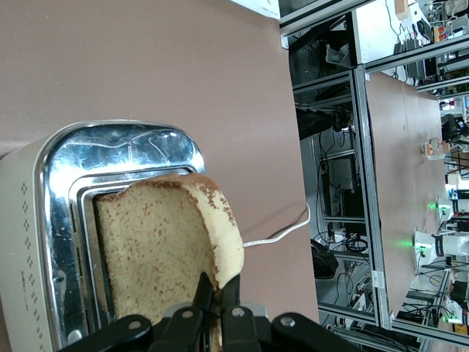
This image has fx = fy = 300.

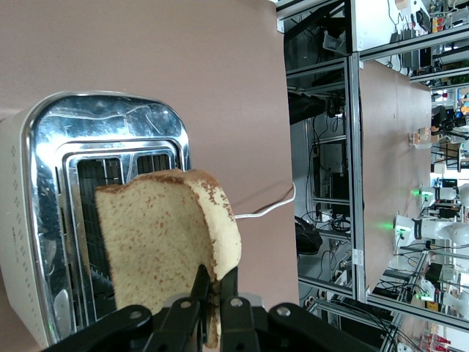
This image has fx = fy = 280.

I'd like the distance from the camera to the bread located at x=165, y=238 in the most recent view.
16.7 centimetres
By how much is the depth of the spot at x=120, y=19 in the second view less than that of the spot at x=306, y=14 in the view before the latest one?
28.2 centimetres
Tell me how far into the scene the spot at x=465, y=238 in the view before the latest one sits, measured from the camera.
174.3 centimetres
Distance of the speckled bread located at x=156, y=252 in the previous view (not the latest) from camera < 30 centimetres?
yes
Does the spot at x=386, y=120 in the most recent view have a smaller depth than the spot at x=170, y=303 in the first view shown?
no
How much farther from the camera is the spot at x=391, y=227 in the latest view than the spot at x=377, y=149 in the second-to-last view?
41.6 centimetres
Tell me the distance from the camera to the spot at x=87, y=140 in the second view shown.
22.6 centimetres
